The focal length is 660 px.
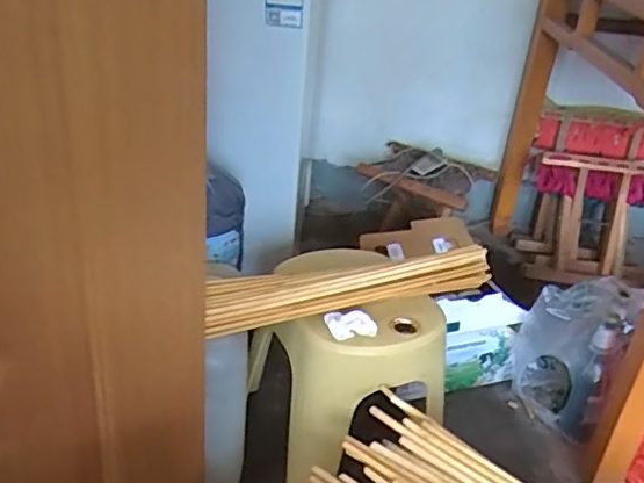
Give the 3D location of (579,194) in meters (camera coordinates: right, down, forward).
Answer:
(0.637, -0.116, 1.615)

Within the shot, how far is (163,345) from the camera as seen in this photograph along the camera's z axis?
0.78 m

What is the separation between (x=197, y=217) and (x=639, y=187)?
1.26m

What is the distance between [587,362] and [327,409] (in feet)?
1.65

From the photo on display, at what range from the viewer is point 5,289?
61.1 centimetres

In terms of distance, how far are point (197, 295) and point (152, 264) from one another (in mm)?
70

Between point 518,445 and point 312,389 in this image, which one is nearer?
point 312,389

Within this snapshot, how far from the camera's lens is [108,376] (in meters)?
0.74

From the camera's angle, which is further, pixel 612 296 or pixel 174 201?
pixel 612 296

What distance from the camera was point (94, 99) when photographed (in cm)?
66.9

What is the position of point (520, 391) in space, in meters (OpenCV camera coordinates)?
(0.387, 0.293, 1.275)

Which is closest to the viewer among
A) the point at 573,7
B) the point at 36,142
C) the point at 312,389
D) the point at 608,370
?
the point at 36,142

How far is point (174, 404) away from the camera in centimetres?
79.7

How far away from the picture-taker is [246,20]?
1.21 m

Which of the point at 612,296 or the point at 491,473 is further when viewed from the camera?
the point at 612,296

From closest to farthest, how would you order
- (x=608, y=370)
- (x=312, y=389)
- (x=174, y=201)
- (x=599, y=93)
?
(x=174, y=201) < (x=312, y=389) < (x=608, y=370) < (x=599, y=93)

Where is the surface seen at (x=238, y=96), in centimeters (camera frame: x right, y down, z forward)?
(-18.2, -31.4, 143.2)

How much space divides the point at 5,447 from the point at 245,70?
0.91 m

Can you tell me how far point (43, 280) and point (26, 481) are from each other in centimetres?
22.0

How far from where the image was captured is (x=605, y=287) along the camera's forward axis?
3.774ft

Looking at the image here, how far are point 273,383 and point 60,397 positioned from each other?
61.5 cm

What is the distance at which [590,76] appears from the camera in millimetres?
1700

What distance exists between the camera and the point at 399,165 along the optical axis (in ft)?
5.61
